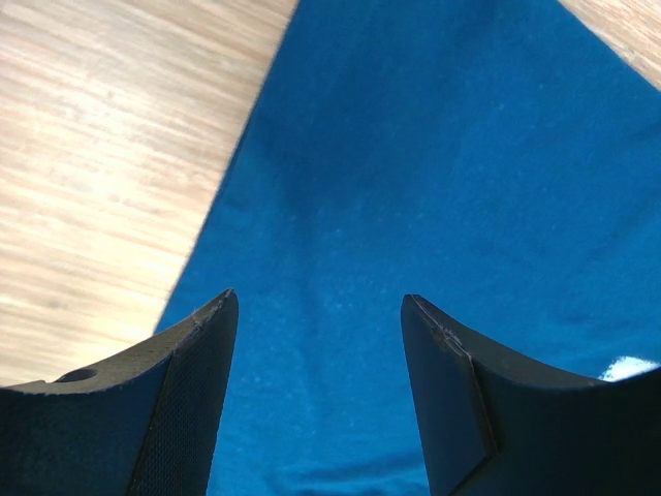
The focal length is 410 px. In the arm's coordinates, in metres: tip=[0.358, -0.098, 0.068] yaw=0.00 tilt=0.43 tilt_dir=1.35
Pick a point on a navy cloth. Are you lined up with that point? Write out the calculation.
Navy cloth: pixel (458, 152)
Where the gripper would land: (311, 237)
Gap right in the picture ~ 0.067 m
Gap up in the picture ~ 0.041 m
Picture right, in the arm's axes = (cos(yaw), sin(yaw)) = (cos(0.00), sin(0.00)) = (1.000, 0.000)
Picture up, in the arm's axes = (-sin(yaw), cos(yaw)) = (0.000, 1.000)
Move = gap right * picture right + gap up * picture up = 0.067 * (1.000, 0.000) + 0.041 * (0.000, 1.000) = (0.067, 0.041) m
Goal = tip + move = (0.358, -0.098) + (0.067, 0.041) = (0.425, -0.057) m
Length of the move = sqrt(0.067**2 + 0.041**2) = 0.079 m
Lined up (within 0.02 m)? 0.079 >= 0.02, so no
